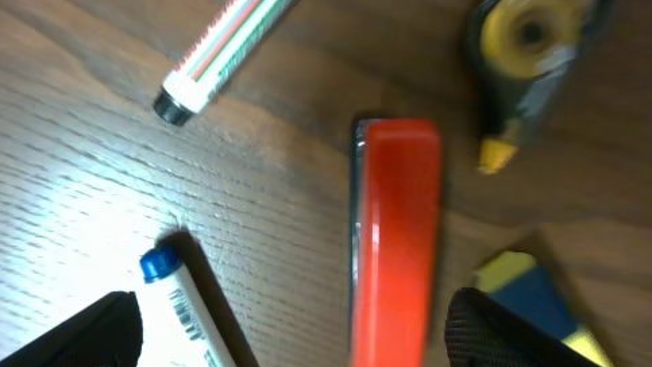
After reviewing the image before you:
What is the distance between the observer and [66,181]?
15.4 cm

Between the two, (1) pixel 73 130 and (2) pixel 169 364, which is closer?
(1) pixel 73 130

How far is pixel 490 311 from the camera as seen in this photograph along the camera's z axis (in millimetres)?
85

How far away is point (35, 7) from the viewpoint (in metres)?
0.139

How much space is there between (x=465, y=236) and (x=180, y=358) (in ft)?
0.400

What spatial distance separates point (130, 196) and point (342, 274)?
0.085 metres

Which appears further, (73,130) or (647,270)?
(647,270)

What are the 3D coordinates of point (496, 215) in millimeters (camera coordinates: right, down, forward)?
(64, 12, 172)

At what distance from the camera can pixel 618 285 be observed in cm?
18.3

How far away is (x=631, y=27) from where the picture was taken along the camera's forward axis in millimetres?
160

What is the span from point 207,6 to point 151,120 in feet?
0.147

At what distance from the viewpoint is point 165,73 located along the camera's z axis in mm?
149

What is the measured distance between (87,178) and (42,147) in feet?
0.063

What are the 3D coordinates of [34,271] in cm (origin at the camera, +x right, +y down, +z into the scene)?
(-11.3, 3.4, 16.1)

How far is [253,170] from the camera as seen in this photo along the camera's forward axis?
0.159 meters

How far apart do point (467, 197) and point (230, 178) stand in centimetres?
8.9

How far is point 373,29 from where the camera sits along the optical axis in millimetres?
152

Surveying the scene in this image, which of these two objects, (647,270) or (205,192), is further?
(647,270)

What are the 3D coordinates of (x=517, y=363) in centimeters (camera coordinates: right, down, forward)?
(2.9, 2.7, 7.0)

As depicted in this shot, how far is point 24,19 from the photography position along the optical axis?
0.140m

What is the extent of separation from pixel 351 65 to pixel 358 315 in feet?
0.277
